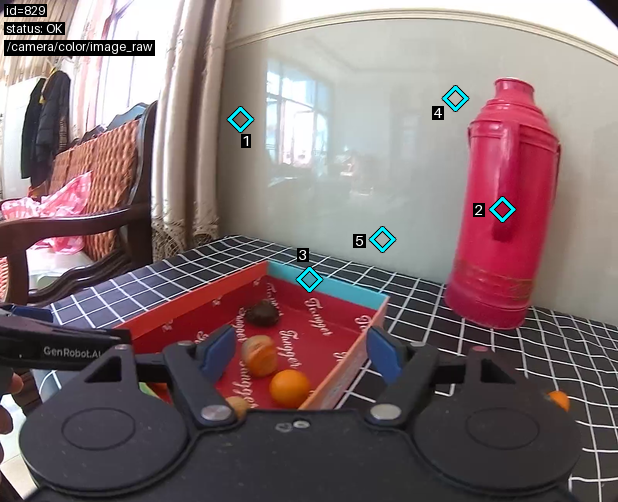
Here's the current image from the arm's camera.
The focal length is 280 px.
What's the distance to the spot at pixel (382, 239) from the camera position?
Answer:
~21.5 inches
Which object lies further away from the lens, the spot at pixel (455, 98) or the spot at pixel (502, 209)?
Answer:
The spot at pixel (455, 98)
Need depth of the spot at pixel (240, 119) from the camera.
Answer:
~25.7 inches
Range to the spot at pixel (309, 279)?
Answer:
~13.7 inches
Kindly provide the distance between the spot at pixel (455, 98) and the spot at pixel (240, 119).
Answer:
~19.9 inches
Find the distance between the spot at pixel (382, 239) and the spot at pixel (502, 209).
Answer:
~11.1 inches
